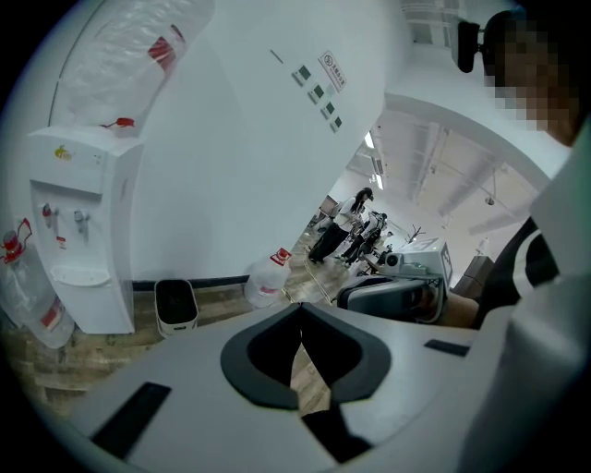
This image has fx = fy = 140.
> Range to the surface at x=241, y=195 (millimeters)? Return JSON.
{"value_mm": 729}
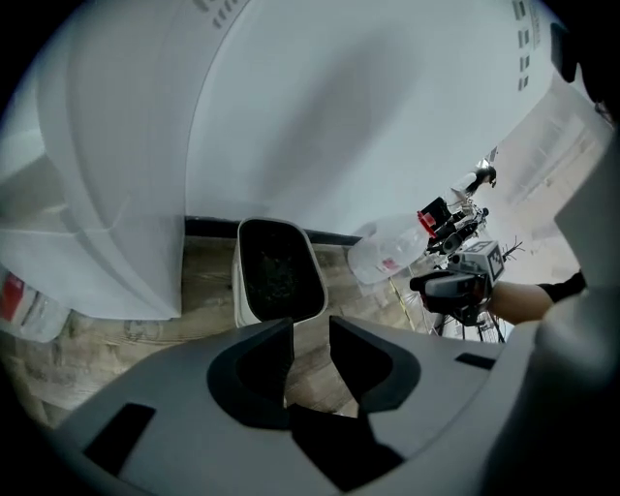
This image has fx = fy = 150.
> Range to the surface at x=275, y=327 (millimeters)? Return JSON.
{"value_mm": 83}
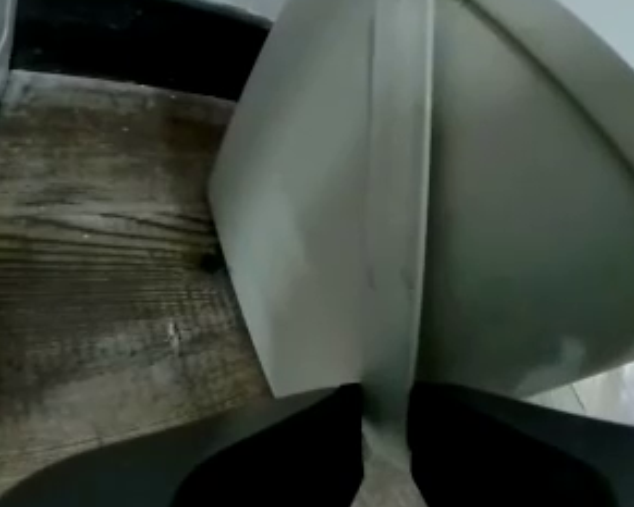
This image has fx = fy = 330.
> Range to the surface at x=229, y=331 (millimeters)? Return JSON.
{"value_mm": 218}
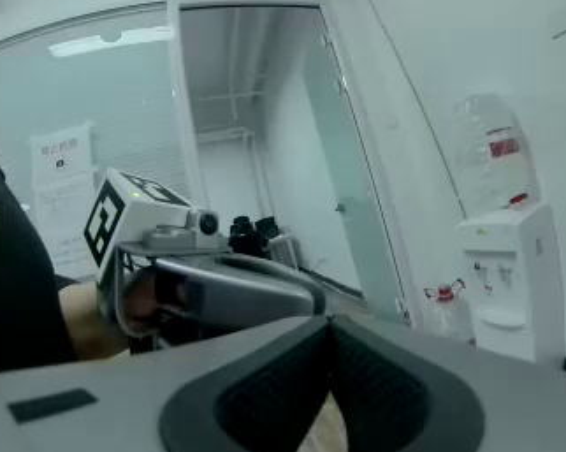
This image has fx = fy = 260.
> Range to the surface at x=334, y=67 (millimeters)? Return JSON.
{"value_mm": 1445}
